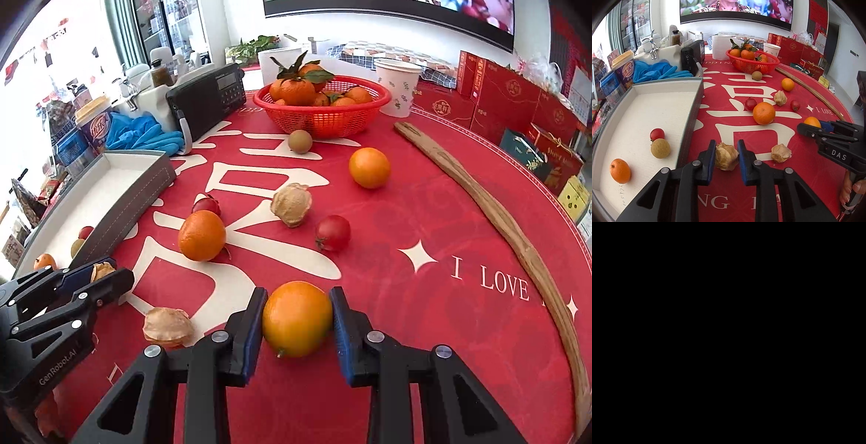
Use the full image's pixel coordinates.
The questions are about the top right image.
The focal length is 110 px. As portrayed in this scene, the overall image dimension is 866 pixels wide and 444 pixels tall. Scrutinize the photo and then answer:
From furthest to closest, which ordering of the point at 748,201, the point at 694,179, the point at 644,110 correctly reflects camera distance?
the point at 644,110, the point at 748,201, the point at 694,179

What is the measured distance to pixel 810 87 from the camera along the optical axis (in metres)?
0.277

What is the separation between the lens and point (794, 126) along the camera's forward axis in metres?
0.162

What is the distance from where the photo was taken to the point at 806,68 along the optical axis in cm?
100.9

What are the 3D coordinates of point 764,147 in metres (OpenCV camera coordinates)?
(0.054, 0.043, 0.139)

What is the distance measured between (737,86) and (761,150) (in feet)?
0.515

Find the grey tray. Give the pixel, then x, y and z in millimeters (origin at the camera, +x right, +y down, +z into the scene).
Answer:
(693, 102), at (-46, -20, 142)

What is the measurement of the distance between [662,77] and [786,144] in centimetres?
28.9

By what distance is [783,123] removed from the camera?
166 millimetres

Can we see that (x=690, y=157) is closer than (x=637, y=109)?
Yes

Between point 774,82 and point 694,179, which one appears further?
point 774,82

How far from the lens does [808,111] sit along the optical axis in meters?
0.192

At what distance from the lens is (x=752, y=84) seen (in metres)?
0.247

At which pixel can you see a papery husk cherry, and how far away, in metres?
(726,158), 0.097 metres

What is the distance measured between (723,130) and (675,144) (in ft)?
0.246

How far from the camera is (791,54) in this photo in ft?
3.383

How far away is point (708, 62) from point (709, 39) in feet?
4.288

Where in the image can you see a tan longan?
(660, 148)

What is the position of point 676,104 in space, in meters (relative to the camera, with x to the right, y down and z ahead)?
(-0.097, -0.024, 0.187)

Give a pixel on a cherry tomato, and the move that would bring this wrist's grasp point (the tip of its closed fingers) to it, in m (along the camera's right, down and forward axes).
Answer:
[657, 134], offset (-0.095, -0.010, -0.009)

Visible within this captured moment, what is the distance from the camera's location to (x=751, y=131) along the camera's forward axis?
15.7 cm
